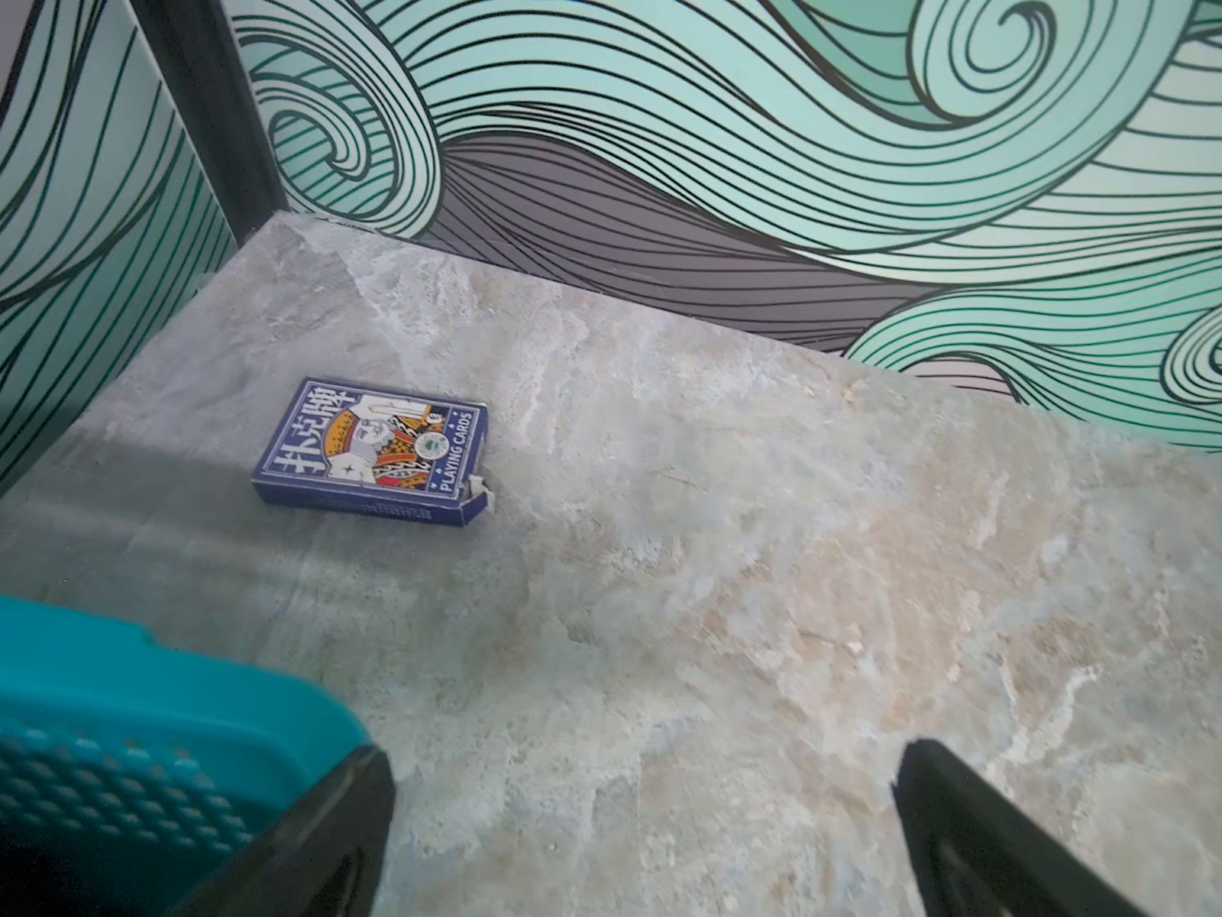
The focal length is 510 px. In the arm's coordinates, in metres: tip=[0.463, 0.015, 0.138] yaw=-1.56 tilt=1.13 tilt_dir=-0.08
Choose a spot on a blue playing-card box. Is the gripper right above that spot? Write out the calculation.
Blue playing-card box: pixel (366, 450)
Spot straight below the gripper: (584, 817)
Offset right in the image: about -0.113 m
Offset up in the image: about 0.131 m
Image right, in the arm's axes = (cos(yaw), sin(yaw)) = (cos(-1.56), sin(-1.56)) = (0.011, -1.000)
Image up, in the arm's axes = (-sin(yaw), cos(yaw)) = (1.000, 0.011)
Move = offset right * image right + offset up * image up = -0.113 * (0.011, -1.000) + 0.131 * (1.000, 0.011) = (0.130, 0.114) m
Goal = tip + move = (0.463, 0.015) + (0.130, 0.114) = (0.593, 0.129) m
Distance to move = sqrt(0.130^2 + 0.114^2) = 0.173 m
Lined up (within 0.02 m)? 0.173 >= 0.02, so no
